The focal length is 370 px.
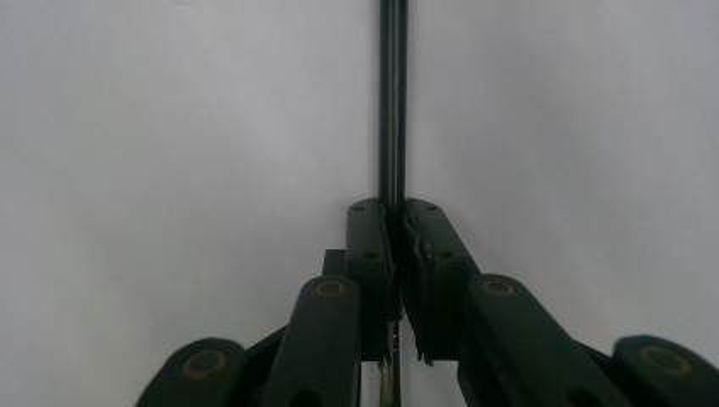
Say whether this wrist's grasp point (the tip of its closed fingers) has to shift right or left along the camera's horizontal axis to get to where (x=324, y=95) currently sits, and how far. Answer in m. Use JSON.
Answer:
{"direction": "left", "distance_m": 0.019}

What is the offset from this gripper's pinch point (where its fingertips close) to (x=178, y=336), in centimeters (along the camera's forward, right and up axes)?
(0.5, -6.6, -3.6)

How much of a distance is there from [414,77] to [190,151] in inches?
2.69

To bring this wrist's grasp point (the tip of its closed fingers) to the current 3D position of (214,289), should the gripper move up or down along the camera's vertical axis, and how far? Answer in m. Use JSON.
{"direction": "down", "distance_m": 0.020}

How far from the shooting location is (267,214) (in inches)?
4.36

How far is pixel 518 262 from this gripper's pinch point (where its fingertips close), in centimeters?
4.2

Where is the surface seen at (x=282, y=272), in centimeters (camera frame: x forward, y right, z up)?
(11.3, -2.4, -2.1)

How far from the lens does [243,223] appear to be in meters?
0.111

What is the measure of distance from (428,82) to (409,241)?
5.0 centimetres

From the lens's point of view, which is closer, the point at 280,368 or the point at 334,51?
the point at 280,368

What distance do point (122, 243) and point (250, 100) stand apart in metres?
0.059

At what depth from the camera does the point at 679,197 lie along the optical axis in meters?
0.109

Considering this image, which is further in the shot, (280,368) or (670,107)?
(670,107)

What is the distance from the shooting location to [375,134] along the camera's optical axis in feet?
0.350

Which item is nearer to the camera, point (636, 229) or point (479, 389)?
point (479, 389)

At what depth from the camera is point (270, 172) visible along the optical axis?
0.109 meters

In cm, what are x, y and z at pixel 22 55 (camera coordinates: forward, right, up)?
(10.4, -9.5, 4.2)

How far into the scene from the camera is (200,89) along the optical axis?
4.14 inches

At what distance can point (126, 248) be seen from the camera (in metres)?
0.112

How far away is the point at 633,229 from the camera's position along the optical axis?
11.1cm

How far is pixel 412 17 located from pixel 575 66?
48mm

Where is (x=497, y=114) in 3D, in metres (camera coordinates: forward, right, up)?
(0.106, 0.040, 0.026)

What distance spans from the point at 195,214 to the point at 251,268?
0.92 inches

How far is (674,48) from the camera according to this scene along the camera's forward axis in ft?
0.338
